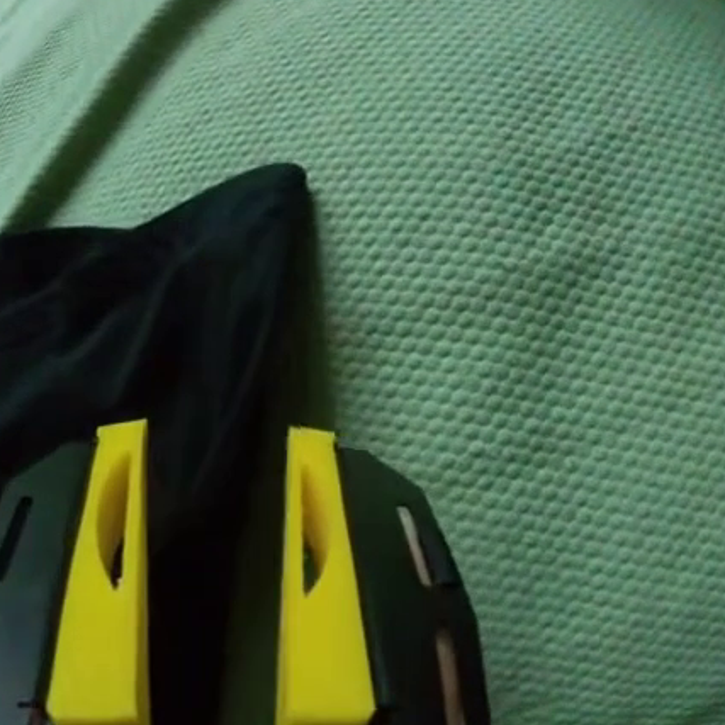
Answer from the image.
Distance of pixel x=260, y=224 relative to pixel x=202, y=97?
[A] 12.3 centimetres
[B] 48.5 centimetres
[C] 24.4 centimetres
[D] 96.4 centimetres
A
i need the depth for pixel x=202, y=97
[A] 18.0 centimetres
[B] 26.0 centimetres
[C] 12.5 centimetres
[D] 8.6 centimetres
B
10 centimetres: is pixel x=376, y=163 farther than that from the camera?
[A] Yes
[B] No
A
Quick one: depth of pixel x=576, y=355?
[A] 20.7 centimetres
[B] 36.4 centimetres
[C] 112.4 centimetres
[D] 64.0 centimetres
A
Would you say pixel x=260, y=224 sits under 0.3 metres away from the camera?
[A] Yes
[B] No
A
